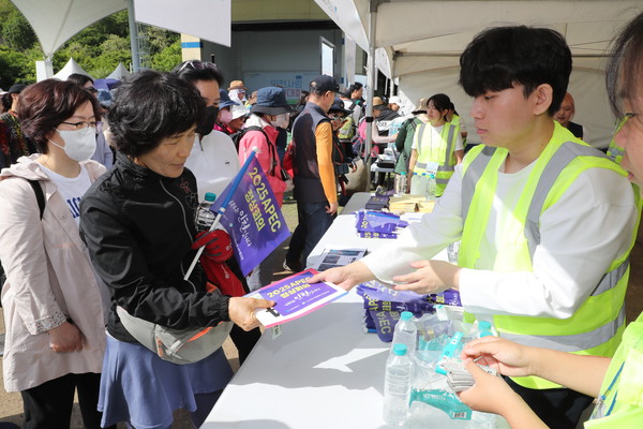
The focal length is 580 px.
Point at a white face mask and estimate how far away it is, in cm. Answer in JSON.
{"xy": [78, 143], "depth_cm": 203.6}
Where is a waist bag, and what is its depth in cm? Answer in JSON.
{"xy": [176, 338], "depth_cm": 160.8}
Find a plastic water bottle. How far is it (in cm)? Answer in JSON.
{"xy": [397, 386], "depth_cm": 149.1}
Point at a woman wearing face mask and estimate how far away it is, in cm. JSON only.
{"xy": [215, 162], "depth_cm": 265.3}
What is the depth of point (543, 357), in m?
1.347
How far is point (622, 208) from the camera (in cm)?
139.2
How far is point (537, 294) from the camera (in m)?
1.407
